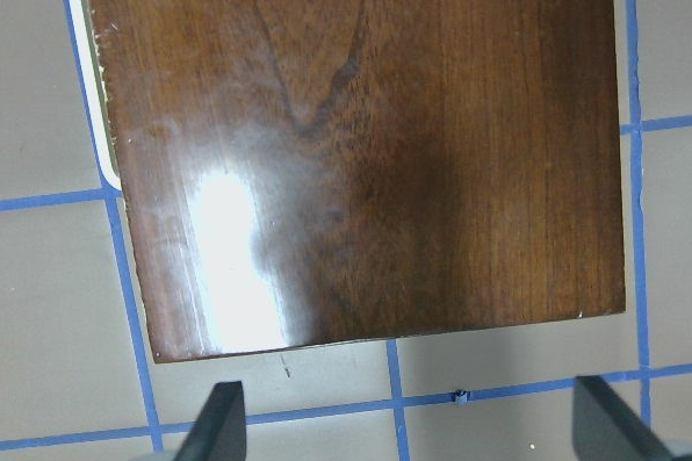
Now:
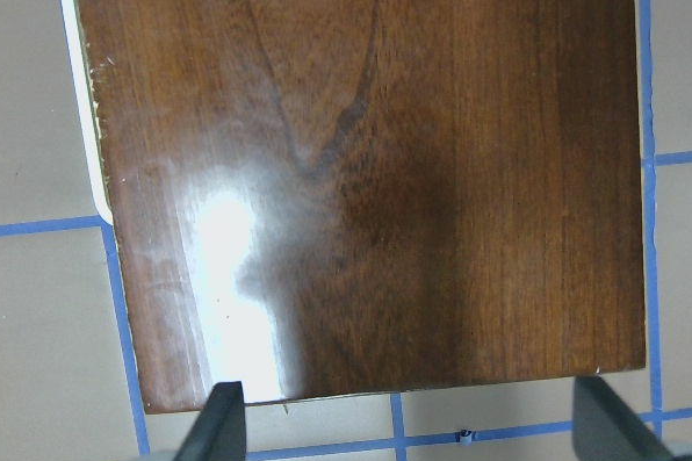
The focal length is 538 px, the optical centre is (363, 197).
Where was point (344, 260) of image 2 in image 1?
[340, 214]
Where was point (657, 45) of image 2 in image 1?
[643, 14]
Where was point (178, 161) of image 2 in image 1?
[181, 122]
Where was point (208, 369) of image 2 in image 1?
[213, 320]
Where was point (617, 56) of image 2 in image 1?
[595, 15]
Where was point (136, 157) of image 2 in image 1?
[141, 118]
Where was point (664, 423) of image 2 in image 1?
[652, 380]
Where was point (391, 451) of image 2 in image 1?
[390, 411]
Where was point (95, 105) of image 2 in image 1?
[101, 69]
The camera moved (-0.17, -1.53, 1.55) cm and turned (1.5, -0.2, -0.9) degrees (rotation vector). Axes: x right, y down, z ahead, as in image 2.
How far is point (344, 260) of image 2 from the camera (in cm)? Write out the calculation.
Match in image 1: (340, 214)
Lens distortion: small
Corrected for the turn = (340, 214) rotated by (-1.5, 0.2, 0.9) degrees = (341, 228)
Disparity in y = 228 - 260 = -32 px
Pixels from centre = 228 - 197 = 31 px
Depth = (focal length * move down - pixels from centre * move ahead) / disparity = (538 * (-1.53) - 31 * 1.55) / (-32) = (-823.14 - 48.05) / (-32) = -871.19 / (-32) = 27.2 cm
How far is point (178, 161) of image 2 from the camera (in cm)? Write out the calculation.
Match in image 1: (181, 122)
Lens distortion: small
Corrected for the turn = (181, 122) rotated by (-1.5, 0.2, 0.9) degrees = (185, 134)
Disparity in y = 134 - 161 = -27 px
Pixels from centre = 134 - 197 = -63 px
Depth = (focal length * move down - pixels from centre * move ahead) / disparity = (538 * (-1.53) - (-63) * 1.55) / (-27) = (-823.14 - (-97.65)) / (-27) = -725.49 / (-27) = 26.9 cm
